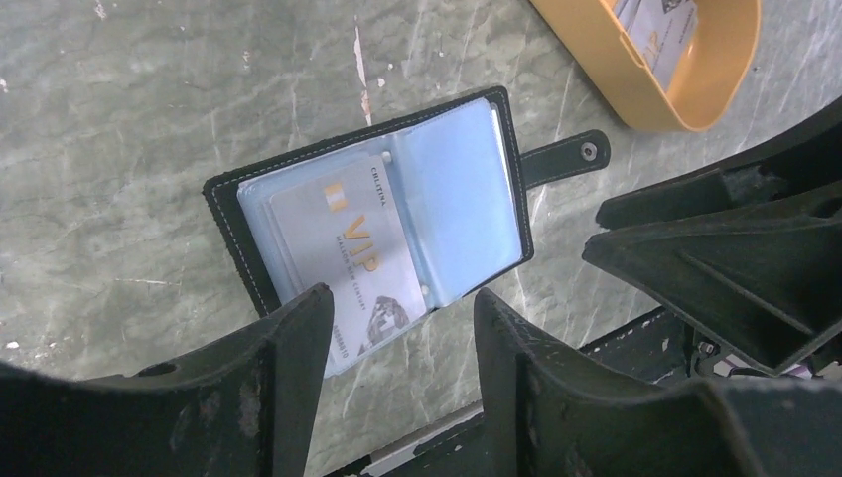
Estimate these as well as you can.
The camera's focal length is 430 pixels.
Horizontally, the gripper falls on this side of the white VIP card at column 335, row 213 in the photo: right
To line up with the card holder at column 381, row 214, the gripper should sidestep left.
